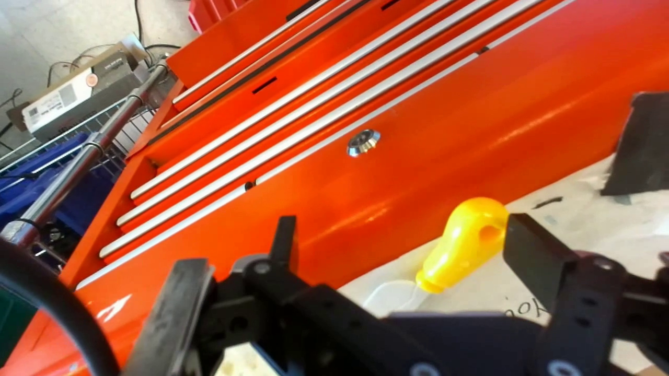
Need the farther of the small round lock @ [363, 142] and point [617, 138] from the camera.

The small round lock @ [363, 142].

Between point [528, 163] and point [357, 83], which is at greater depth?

Point [357, 83].

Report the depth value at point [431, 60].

Approximately 29.0 centimeters.

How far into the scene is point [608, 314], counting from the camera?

Approximately 8.2 centimeters.

